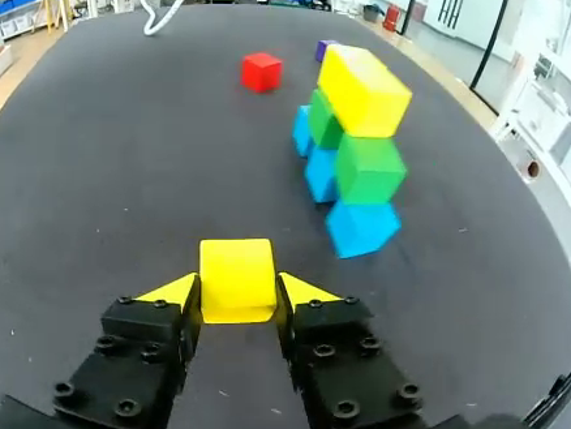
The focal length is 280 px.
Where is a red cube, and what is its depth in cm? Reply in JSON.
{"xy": [261, 68], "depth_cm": 25.6}
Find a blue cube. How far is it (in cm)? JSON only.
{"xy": [360, 228], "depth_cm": 14.1}
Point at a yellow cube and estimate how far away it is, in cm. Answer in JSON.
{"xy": [368, 98], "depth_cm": 12.5}
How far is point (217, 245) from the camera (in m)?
0.11
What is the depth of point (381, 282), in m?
0.15
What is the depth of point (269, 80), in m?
0.27
